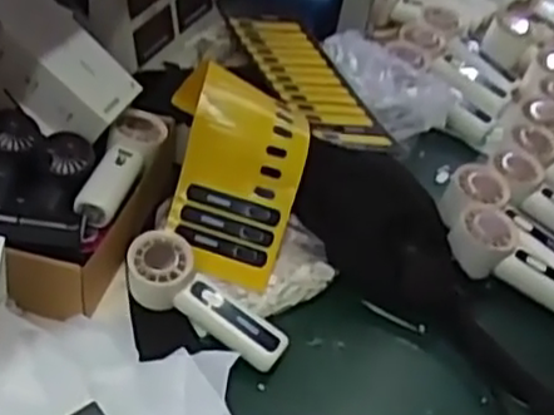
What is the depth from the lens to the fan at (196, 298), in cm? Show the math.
Edges: (129, 245), (279, 359)
Real size across the line of sight: about 16.6 cm
Size in pixels = sqrt((279 - 129)^2 + (359 - 245)^2) = 188 px
Focal length: about 810 px
Distance = focal length * real size / size in pixels = 810 * 16.6 / 188 = 71.5 cm
